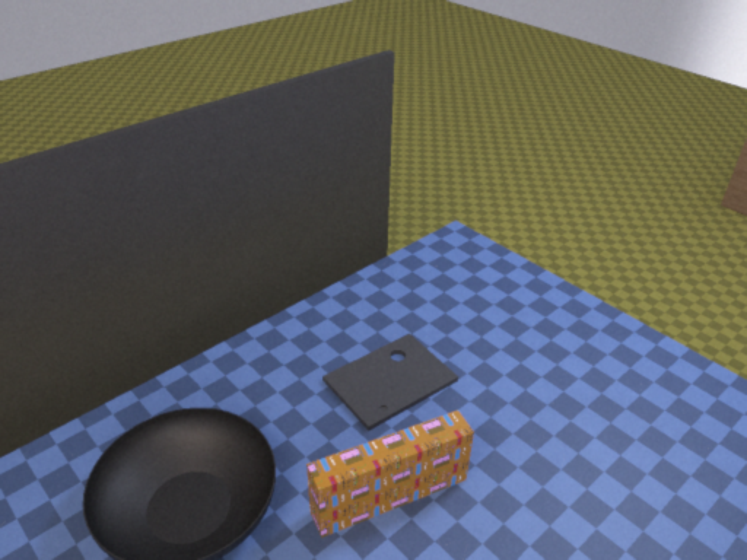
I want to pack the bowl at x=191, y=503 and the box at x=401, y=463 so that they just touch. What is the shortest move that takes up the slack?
4.5 cm
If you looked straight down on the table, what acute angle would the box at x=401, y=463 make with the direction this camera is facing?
65 deg
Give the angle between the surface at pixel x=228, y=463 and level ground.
26 deg
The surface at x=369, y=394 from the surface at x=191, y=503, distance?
32.4 cm
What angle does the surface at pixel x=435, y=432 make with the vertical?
90 deg
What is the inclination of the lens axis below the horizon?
38 deg
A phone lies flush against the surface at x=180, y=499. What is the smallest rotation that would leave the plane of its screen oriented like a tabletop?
0 deg
